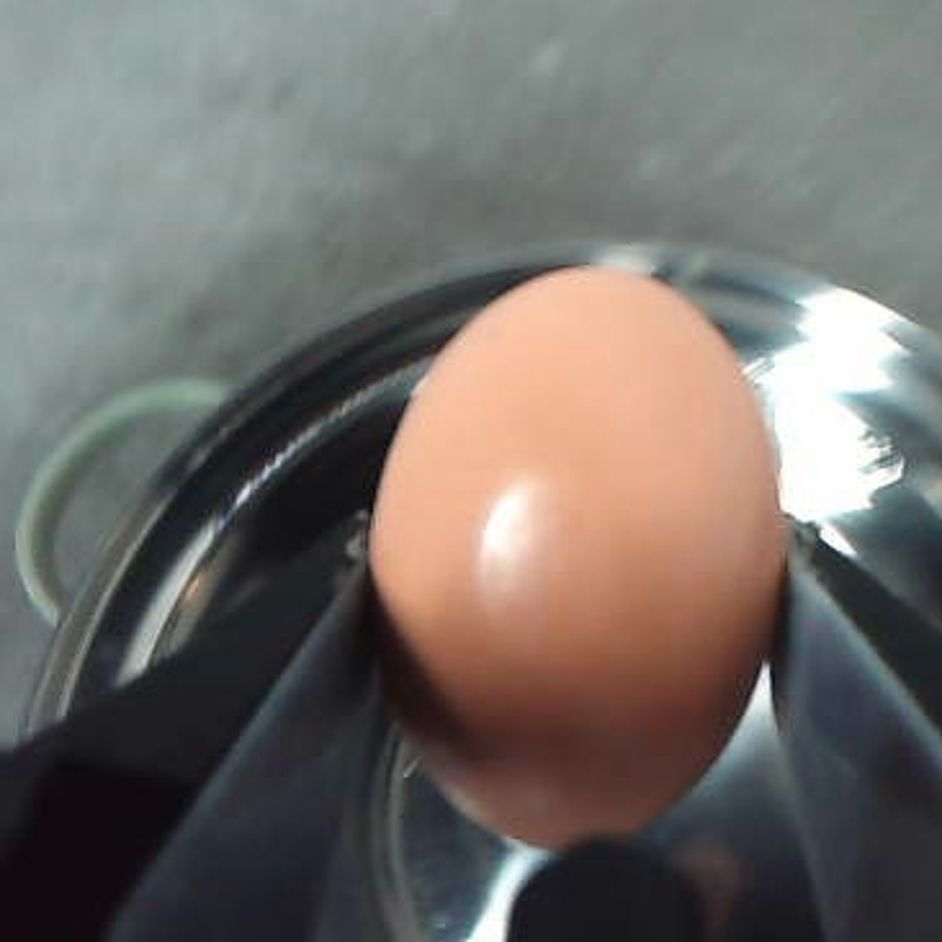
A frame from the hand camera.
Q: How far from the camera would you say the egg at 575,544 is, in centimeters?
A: roughly 10.1 centimeters
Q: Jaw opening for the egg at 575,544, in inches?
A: roughly 1.5 inches
